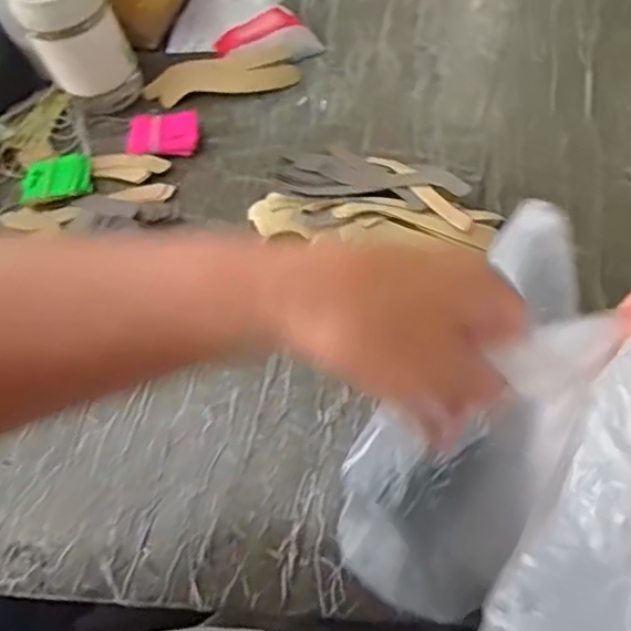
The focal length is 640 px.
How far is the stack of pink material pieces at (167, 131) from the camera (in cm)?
68.4
